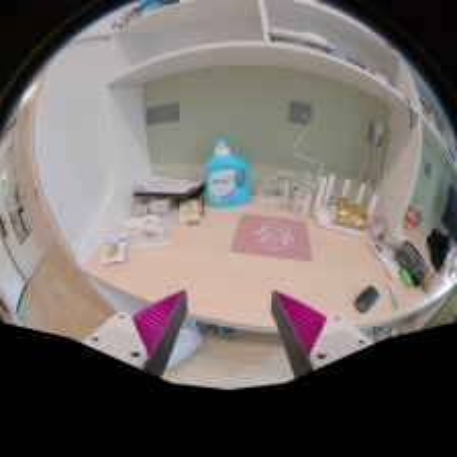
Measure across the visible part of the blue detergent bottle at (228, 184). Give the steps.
Real size ≈ 23.3 cm
Opposite edges: (228, 147), (228, 205)
Size in the image = 205 − 147 = 58 px
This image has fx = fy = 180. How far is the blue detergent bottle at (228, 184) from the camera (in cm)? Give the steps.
Distance from the camera = focal length × real size / size in the image = 180 × 23.3 / 58 = 72.3 cm
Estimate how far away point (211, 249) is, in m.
0.560
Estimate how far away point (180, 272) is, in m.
0.489
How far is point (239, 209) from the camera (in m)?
0.745
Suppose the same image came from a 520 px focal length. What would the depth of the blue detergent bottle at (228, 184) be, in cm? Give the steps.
Distance from the camera = focal length × real size / size in the image = 520 × 23.3 / 58 = 208.9 cm
